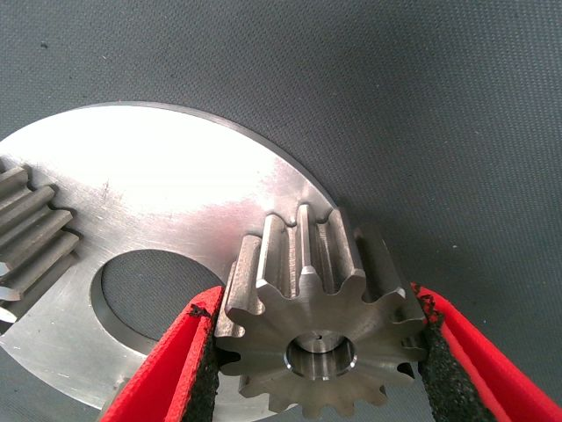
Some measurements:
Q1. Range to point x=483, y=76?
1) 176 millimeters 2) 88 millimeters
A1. 2

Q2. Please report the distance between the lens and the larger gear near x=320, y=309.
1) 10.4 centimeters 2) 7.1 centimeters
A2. 2

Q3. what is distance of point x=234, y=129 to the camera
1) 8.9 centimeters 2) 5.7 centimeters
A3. 1

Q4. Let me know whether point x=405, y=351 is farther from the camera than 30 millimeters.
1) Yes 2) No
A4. 1

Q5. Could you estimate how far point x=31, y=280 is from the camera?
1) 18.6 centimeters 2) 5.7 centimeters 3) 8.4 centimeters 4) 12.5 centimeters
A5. 3

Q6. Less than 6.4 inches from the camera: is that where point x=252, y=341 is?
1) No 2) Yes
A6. 2

